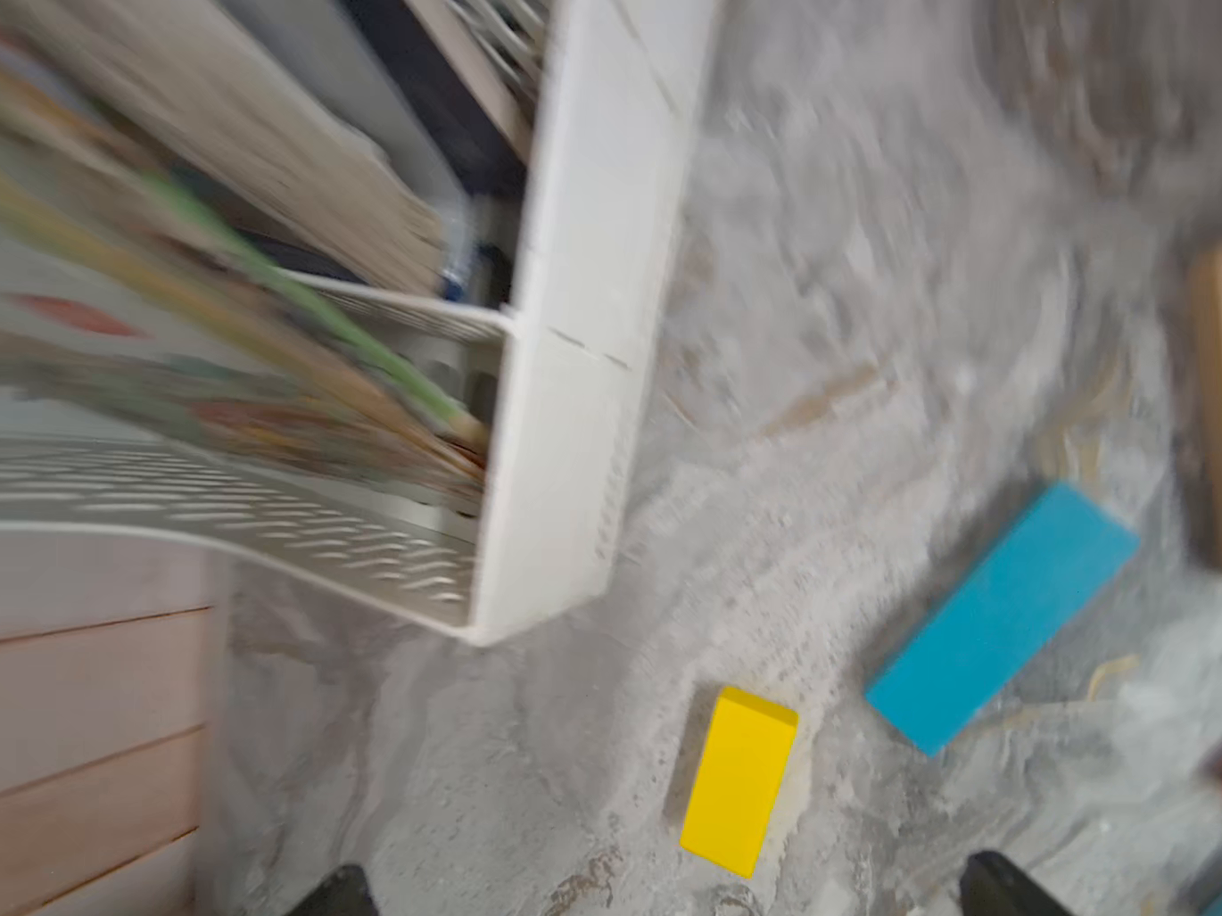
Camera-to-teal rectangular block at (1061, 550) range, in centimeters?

It's about 18.5 centimeters away.

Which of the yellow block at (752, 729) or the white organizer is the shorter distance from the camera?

The white organizer, I think.

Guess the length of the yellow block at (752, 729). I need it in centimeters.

close to 6.3 centimeters

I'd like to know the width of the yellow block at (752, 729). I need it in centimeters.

Maybe 2.9 centimeters.

